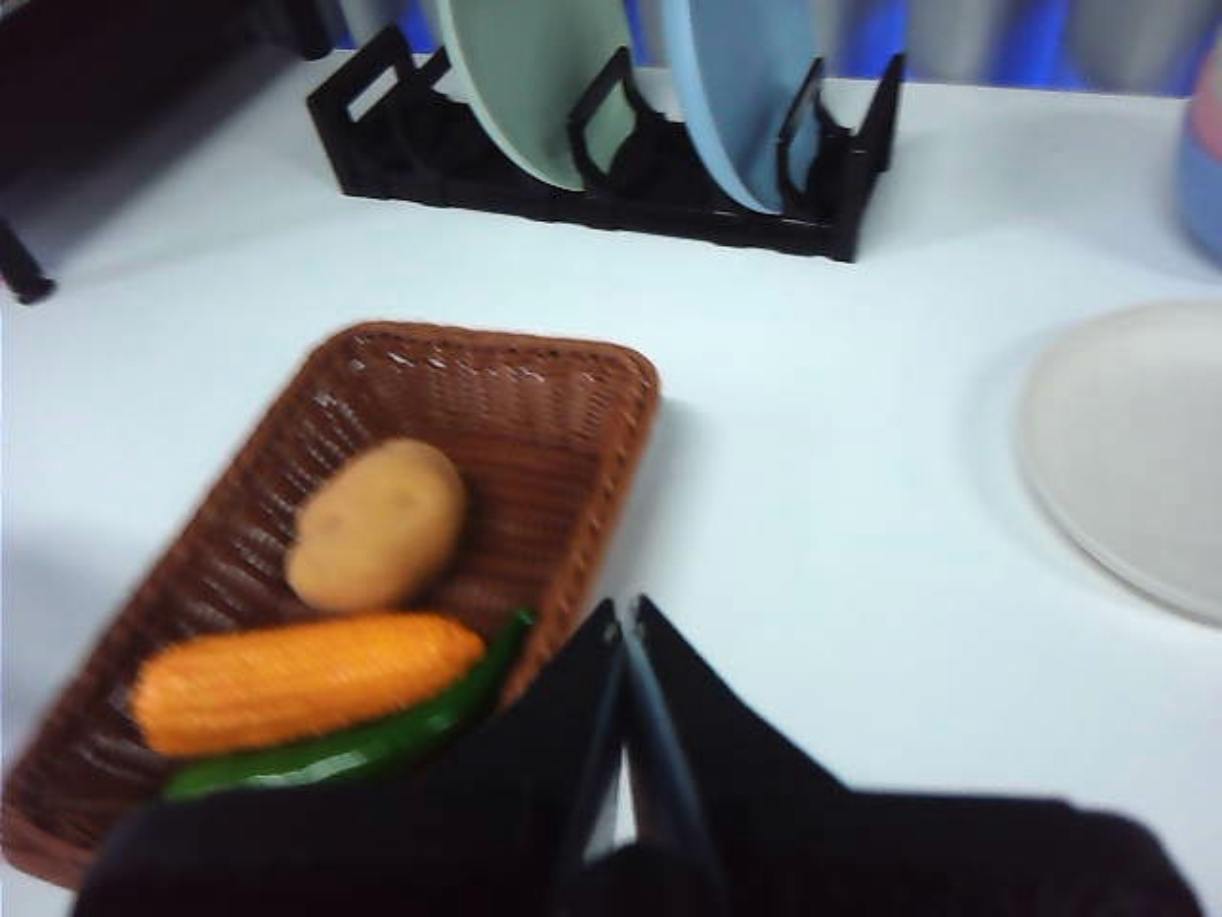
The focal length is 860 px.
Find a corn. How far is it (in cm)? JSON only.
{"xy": [256, 688], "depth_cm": 34.2}
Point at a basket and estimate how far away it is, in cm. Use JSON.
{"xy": [541, 419], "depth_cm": 46.5}
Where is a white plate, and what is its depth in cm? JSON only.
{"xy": [1121, 405], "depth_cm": 44.8}
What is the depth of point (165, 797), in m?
0.336
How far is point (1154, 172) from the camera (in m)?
0.578
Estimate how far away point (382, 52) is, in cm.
67.0
